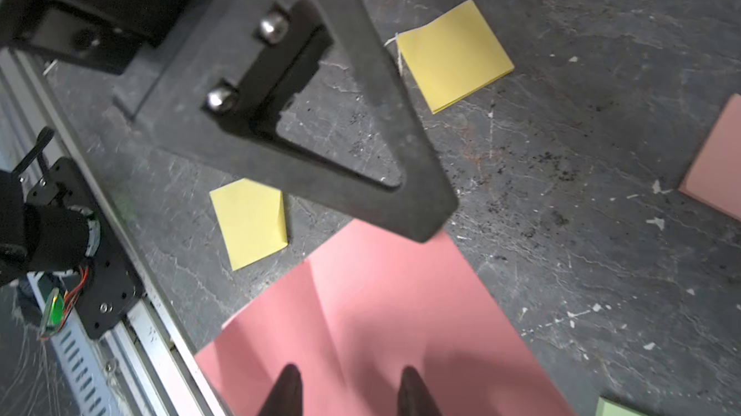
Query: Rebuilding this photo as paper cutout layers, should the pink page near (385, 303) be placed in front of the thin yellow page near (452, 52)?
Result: yes
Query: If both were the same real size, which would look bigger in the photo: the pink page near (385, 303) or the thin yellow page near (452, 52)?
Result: the pink page
